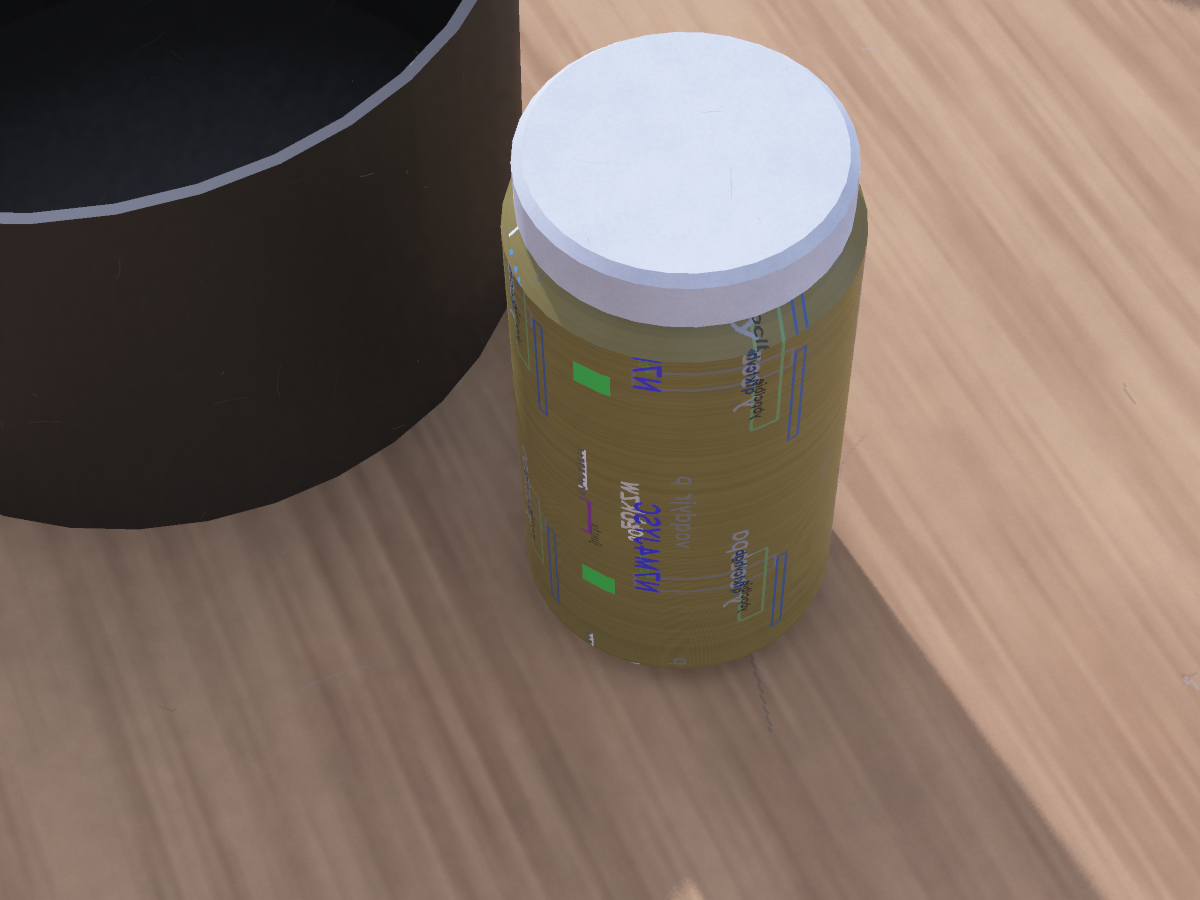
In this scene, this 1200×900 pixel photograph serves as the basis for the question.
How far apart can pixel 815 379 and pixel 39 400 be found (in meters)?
0.18

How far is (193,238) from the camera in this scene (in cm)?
45.3

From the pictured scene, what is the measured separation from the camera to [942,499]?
21.07 inches

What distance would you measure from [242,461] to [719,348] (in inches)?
6.13

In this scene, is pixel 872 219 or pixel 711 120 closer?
pixel 711 120

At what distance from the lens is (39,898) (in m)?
0.48

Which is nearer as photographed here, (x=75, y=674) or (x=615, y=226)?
(x=615, y=226)

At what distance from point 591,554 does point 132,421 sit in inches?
4.37

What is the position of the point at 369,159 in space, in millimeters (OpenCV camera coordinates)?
(-49, -62, 466)

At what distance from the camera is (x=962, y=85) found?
0.62 m

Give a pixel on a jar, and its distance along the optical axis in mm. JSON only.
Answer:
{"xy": [682, 341], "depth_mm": 409}

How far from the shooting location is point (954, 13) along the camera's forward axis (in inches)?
24.97

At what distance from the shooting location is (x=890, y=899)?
18.67 inches

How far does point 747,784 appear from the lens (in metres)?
0.49

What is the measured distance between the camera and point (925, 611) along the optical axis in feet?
1.70

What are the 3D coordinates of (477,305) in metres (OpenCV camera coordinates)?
(-0.031, -0.036, 0.547)

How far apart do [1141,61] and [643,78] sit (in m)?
0.25

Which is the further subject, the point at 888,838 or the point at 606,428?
the point at 888,838
